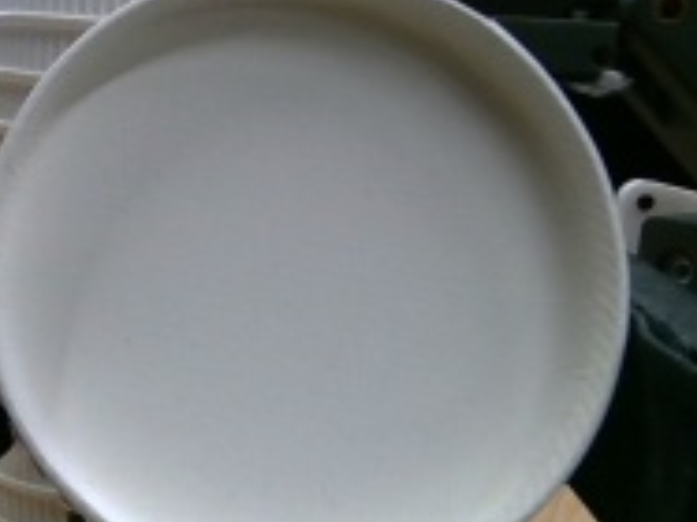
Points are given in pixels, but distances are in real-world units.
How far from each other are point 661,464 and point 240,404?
0.133 feet

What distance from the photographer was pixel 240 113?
0.084 m

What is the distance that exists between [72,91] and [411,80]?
0.035m

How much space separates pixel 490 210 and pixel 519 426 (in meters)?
0.022

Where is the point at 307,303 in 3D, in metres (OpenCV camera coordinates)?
(-0.004, 0.004, 0.083)

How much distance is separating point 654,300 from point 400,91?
0.112ft

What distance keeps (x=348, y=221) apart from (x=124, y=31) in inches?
1.17

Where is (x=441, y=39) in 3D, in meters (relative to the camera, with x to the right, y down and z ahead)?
(0.009, -0.023, 0.086)

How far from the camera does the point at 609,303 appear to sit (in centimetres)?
8.5

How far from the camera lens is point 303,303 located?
0.083m

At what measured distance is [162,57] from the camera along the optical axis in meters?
0.082

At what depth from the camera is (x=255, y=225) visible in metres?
0.083

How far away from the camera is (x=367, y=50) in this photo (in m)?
0.087

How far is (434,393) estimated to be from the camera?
8.4cm

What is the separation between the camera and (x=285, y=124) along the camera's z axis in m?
0.085

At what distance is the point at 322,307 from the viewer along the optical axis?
8.3 centimetres

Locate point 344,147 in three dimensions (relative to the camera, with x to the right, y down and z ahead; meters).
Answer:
(-0.001, -0.012, 0.086)

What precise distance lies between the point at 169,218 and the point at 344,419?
2.7cm
